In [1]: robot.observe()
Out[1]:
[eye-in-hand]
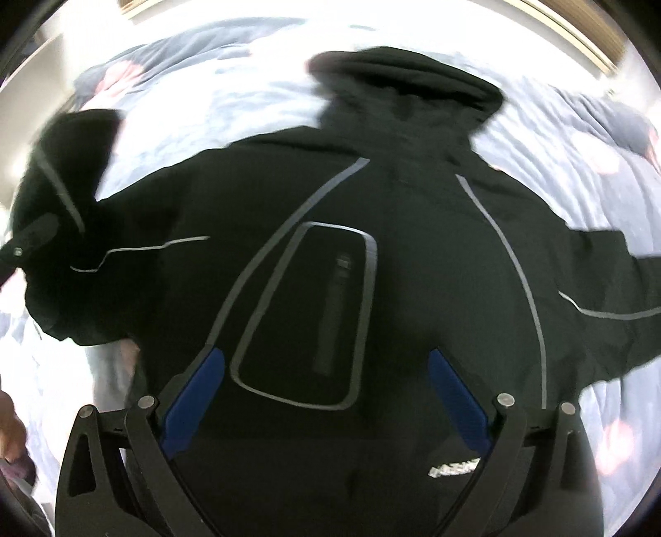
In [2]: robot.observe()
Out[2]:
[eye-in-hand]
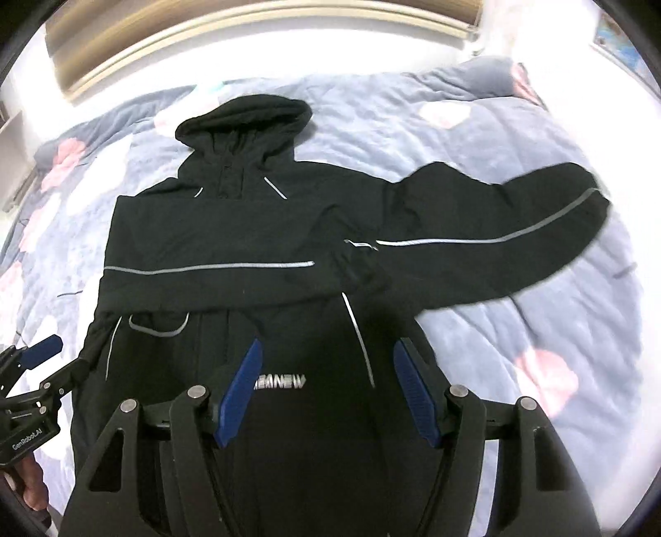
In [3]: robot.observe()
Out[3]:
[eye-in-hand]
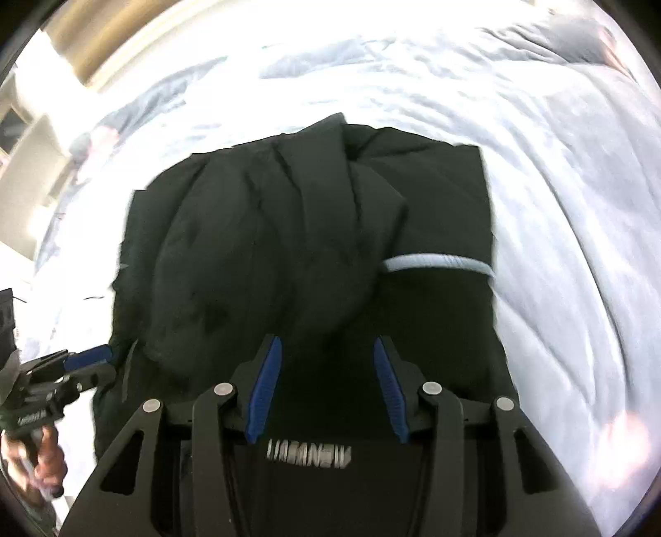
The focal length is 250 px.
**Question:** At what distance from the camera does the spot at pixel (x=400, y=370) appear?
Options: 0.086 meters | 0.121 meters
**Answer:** 0.086 meters

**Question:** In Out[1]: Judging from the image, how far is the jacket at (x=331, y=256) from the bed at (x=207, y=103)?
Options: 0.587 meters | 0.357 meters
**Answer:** 0.357 meters

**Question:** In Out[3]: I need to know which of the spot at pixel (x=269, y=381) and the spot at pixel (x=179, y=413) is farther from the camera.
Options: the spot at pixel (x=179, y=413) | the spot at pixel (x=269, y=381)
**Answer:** the spot at pixel (x=269, y=381)

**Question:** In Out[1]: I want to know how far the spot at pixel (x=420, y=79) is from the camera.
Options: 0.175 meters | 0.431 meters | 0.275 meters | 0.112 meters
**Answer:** 0.275 meters

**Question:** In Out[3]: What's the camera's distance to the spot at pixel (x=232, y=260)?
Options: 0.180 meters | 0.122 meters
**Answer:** 0.180 meters

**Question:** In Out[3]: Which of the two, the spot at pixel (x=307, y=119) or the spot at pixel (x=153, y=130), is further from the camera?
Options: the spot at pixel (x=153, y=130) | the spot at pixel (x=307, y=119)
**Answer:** the spot at pixel (x=153, y=130)

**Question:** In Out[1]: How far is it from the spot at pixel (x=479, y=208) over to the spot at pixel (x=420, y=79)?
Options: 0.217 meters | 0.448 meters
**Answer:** 0.217 meters

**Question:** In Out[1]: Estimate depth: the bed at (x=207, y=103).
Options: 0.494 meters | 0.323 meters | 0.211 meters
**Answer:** 0.323 meters

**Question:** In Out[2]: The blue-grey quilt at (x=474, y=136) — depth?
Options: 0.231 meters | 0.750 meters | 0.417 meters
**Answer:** 0.417 meters

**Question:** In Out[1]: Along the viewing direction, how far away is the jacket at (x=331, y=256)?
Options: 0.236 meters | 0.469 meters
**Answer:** 0.236 meters

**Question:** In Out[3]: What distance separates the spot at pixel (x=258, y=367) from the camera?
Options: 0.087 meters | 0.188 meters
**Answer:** 0.087 meters

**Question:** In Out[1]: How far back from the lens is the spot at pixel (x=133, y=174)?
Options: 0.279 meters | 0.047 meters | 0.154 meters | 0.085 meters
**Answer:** 0.279 meters

